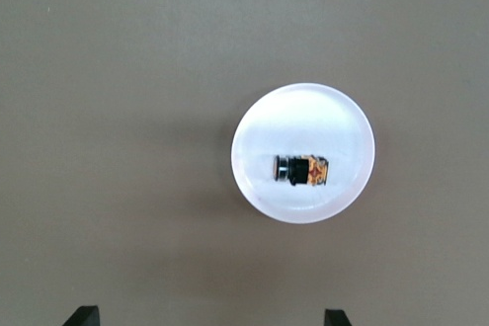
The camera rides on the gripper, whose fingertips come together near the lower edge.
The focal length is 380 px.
how much do we translate the arm in the plane at right angles to the fingers to target the plate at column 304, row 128
[a] left 10 cm; down 9 cm
[b] left 10 cm; up 9 cm
[c] right 10 cm; up 9 cm
[d] right 10 cm; down 9 cm
Answer: [c] right 10 cm; up 9 cm
How much approach distance remains between the fingertips and the plate?
[a] 17 cm
[b] 35 cm
Answer: [b] 35 cm
